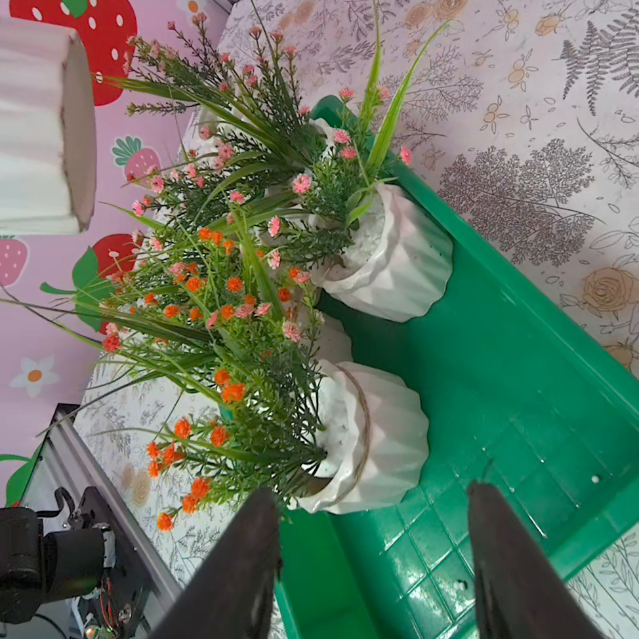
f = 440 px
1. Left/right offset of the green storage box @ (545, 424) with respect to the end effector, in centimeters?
right: 11
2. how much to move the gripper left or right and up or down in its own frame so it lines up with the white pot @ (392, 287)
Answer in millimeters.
right: 14; down: 61
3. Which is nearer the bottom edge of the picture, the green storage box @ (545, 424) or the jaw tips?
the jaw tips
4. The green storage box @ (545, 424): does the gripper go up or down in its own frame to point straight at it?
down
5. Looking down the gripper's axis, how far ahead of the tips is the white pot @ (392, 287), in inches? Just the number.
8
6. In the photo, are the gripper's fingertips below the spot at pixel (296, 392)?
yes
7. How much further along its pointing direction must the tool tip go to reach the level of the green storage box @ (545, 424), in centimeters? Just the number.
14
